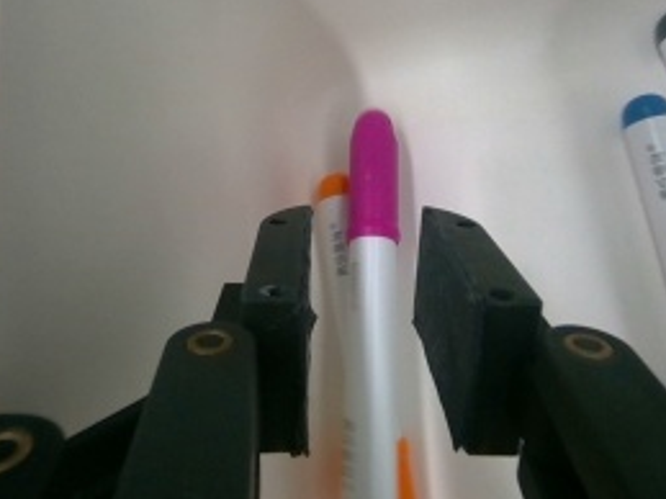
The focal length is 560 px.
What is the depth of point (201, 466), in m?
0.05
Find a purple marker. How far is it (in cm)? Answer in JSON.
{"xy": [374, 433], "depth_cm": 15.5}
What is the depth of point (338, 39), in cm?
19.5
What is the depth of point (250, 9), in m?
0.15
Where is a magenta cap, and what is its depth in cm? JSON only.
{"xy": [374, 145], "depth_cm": 18.7}
